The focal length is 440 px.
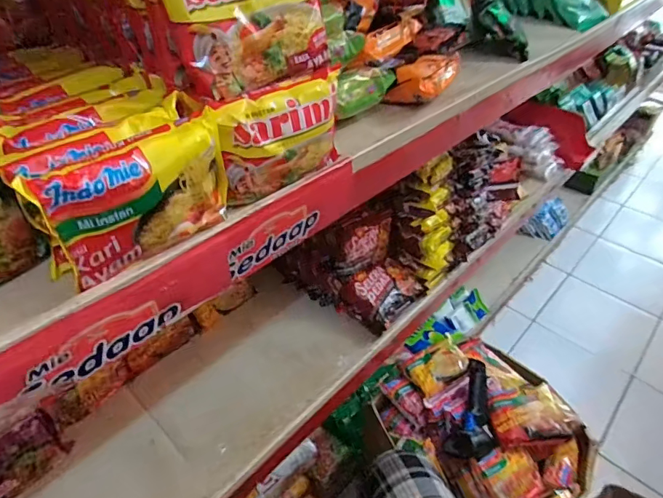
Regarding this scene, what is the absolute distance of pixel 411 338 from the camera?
1225 mm

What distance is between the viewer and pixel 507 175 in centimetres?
105.6

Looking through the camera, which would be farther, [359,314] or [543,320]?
[543,320]

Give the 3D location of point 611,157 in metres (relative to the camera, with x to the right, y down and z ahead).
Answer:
(1.249, -0.407, 1.957)

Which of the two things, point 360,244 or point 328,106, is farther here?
point 360,244

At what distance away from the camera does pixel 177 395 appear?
0.71m

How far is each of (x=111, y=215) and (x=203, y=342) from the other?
0.56 metres

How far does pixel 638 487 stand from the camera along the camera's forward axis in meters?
1.09

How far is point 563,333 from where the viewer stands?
1432 mm

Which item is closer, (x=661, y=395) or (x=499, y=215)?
(x=499, y=215)

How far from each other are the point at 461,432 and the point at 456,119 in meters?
0.52

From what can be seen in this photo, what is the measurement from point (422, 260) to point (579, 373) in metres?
0.92

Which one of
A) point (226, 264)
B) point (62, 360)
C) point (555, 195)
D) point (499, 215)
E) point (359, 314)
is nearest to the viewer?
point (62, 360)

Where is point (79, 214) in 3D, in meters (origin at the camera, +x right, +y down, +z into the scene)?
(-0.152, -0.021, 0.264)

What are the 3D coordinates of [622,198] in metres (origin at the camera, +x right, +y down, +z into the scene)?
(1.396, -0.242, 2.105)

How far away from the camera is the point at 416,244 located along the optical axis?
81.8cm

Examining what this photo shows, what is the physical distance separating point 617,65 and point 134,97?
73.24 inches

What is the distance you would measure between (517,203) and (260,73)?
0.90 metres

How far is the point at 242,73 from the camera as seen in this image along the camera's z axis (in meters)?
0.34

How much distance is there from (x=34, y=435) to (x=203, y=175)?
1.637 feet

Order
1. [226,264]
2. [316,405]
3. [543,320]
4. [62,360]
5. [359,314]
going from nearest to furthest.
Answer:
[62,360]
[226,264]
[316,405]
[359,314]
[543,320]

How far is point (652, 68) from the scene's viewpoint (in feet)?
5.61

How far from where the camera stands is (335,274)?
31.66 inches
